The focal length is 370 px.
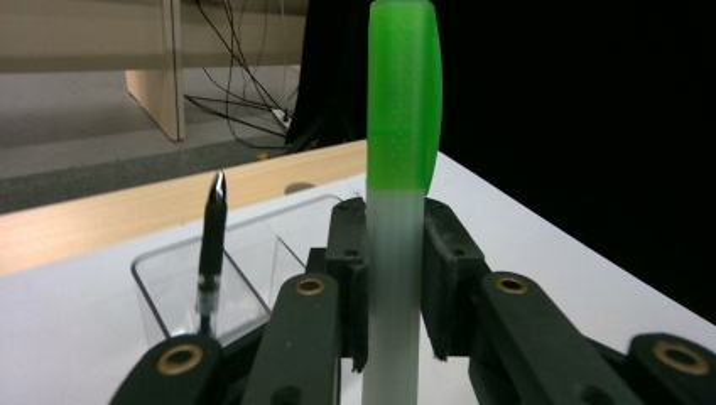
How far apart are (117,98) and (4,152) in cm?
60.9

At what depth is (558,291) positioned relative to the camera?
0.381 m

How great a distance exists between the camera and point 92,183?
1320mm

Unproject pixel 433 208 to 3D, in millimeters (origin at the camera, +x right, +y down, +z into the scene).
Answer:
(21, 2, 101)

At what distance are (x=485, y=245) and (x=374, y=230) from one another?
0.360 metres

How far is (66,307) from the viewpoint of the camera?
9.87 inches

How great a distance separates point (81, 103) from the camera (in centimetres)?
172.4

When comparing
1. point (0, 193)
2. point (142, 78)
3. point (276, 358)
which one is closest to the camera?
point (276, 358)

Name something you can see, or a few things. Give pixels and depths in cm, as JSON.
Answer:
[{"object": "black pen", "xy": [210, 245], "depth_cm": 19.3}, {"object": "organizer", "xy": [255, 253], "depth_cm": 22.5}]

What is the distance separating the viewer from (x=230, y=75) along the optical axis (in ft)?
6.560

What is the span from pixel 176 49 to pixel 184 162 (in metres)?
0.448

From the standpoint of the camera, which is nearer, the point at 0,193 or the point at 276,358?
the point at 276,358

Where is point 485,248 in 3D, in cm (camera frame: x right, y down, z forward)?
(14.4, 5.2, 41.2)

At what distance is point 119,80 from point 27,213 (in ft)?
6.805

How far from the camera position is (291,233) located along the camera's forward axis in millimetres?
238

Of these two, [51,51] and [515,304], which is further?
[51,51]

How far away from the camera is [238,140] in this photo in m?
1.774

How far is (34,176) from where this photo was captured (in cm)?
128.0
